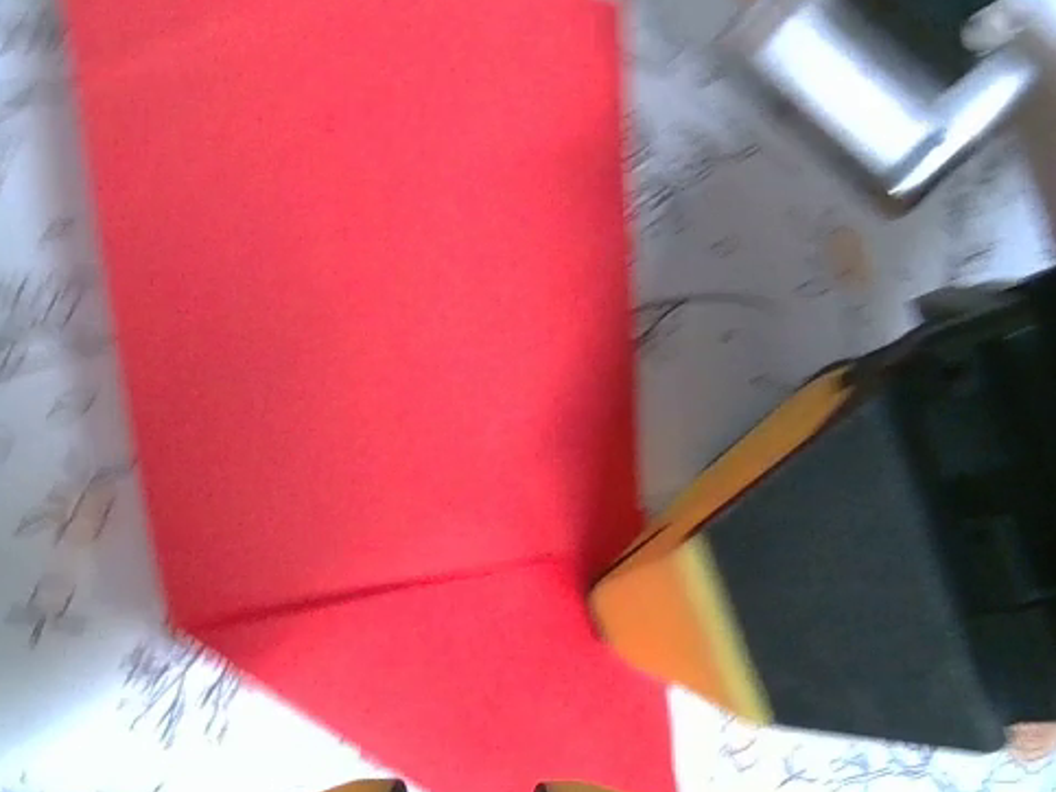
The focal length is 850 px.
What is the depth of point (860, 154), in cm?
13.0
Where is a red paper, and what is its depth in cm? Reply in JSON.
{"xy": [357, 182], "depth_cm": 15.0}
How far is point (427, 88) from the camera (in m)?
0.15
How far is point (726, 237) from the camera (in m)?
0.19
